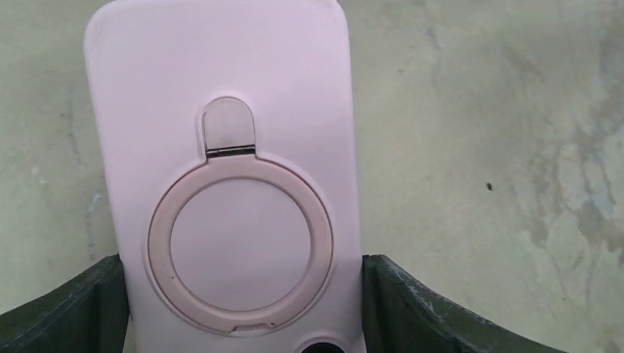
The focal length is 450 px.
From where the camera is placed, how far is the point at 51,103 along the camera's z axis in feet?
0.564

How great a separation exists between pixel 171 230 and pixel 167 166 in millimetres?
19

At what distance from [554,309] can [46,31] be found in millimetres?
291

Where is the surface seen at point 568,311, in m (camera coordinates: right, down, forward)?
(0.144, 0.077, 0.262)

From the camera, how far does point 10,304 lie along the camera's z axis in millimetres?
149

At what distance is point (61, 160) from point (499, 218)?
0.222 metres

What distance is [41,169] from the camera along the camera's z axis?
0.164 meters

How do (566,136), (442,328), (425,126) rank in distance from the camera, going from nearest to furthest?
(442,328) → (425,126) → (566,136)

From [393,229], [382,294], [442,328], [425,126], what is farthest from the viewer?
[425,126]

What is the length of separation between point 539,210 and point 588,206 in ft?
0.140

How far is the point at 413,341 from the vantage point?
0.095m

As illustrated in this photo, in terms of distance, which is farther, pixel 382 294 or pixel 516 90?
pixel 516 90

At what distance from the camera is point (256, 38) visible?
125 mm

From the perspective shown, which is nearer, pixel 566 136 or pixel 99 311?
pixel 99 311

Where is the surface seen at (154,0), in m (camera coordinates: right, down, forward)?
(-0.043, -0.048, 0.119)

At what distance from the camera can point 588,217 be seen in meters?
0.287

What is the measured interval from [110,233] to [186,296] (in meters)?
0.059

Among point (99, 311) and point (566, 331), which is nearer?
point (99, 311)

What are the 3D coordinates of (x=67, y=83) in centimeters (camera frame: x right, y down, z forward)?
(-10.1, -3.8, 17.6)

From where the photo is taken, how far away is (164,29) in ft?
0.393

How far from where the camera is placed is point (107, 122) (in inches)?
4.77

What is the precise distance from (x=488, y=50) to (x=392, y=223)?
0.135 m

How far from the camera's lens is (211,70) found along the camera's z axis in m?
0.123
